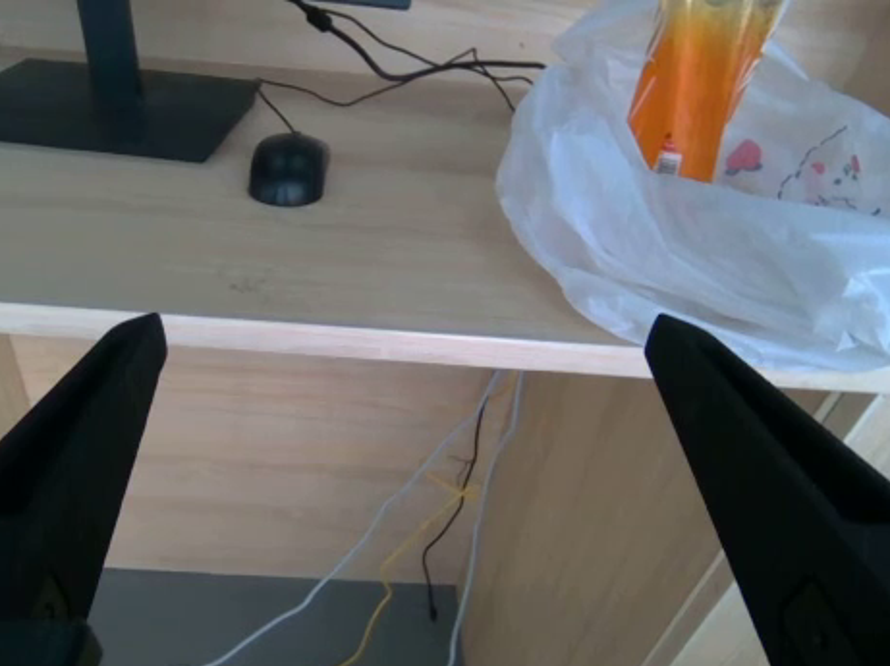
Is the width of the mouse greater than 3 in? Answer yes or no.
no
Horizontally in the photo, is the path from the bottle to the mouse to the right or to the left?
left
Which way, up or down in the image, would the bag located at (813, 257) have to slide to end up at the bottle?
up
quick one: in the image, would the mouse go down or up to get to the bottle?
up
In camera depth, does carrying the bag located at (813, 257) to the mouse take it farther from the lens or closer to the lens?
farther
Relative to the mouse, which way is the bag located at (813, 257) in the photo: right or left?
right
